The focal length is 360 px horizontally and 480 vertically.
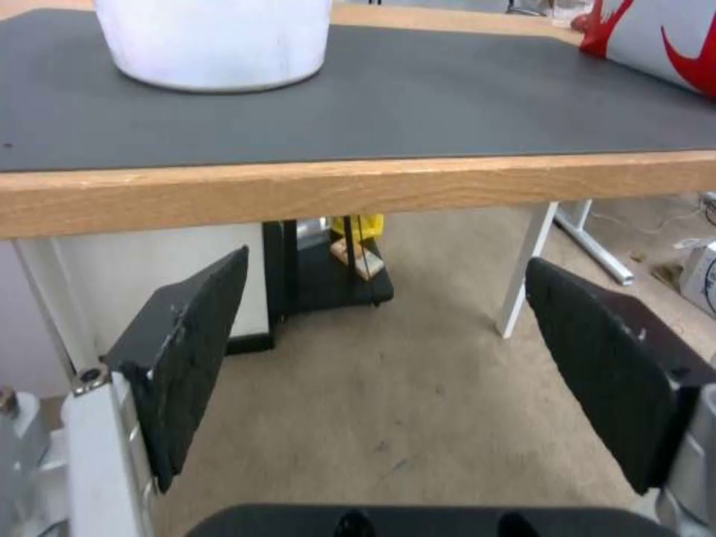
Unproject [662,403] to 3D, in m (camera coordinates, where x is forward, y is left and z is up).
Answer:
(0.072, -0.062, -0.020)

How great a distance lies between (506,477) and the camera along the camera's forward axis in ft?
2.977

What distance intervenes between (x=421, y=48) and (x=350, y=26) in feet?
0.423

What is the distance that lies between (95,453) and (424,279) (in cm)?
141.9

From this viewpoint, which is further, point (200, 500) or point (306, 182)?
point (200, 500)

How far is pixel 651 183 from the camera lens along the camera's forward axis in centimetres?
27.9

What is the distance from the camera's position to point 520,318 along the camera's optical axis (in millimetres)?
1344

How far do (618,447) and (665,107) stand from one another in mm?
403

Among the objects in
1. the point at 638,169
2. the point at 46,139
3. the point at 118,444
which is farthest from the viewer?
the point at 638,169

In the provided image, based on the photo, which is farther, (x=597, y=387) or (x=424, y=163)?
(x=424, y=163)

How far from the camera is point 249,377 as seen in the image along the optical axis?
1.080 m

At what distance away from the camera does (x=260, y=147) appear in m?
0.230

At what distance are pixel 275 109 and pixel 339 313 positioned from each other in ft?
3.384

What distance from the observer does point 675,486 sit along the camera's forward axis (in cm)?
7.1

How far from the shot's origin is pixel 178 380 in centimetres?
8.8

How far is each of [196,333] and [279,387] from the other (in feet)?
3.337

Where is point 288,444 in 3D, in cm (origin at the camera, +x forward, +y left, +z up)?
(94.5, 17.9, -34.1)

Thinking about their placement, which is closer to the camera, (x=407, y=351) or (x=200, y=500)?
(x=200, y=500)

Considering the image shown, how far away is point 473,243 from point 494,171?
1.489 m

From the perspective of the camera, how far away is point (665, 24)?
411 millimetres

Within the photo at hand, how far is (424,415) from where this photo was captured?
1.021m

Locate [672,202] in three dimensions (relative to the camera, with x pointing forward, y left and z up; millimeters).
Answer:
(2112, -1856, 299)

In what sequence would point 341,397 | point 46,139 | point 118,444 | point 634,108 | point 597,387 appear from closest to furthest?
point 118,444 < point 597,387 < point 46,139 < point 634,108 < point 341,397
